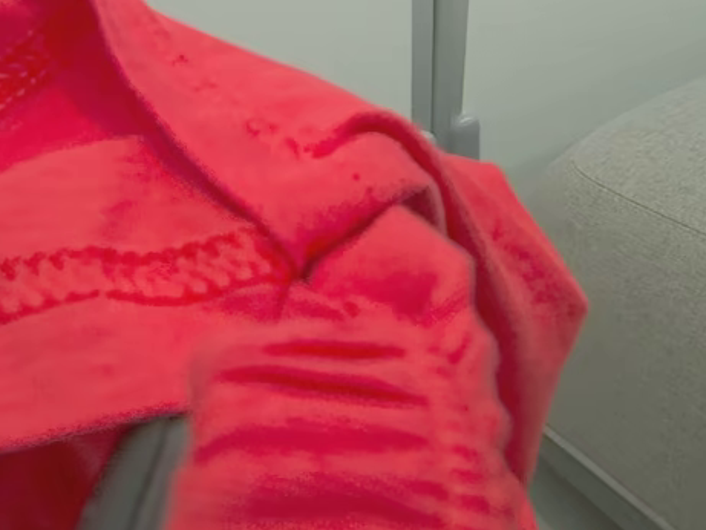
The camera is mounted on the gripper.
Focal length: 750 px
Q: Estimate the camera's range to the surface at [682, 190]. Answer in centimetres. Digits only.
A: 52.5
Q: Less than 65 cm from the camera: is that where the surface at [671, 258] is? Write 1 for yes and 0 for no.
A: 1
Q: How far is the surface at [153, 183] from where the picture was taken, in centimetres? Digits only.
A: 8.8
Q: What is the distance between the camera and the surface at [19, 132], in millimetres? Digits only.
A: 93
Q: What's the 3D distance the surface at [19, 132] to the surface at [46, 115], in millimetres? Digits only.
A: 4
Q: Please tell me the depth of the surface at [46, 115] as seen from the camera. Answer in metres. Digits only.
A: 0.094
